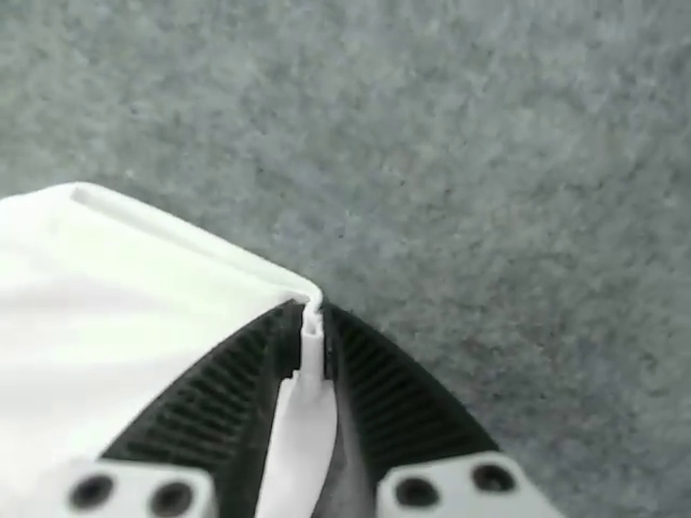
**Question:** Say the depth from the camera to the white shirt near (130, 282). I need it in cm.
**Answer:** It's roughly 11.4 cm from the lens.

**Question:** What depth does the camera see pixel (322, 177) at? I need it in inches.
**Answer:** It's 4.4 in away.

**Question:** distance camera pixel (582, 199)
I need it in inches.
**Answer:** Its depth is about 4.4 in.

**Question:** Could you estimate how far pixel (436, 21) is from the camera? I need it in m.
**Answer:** Roughly 0.103 m from the viewpoint.

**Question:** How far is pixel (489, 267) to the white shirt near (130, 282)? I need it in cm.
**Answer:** Around 8.4 cm, point to point.

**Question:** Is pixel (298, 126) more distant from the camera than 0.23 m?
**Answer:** nope

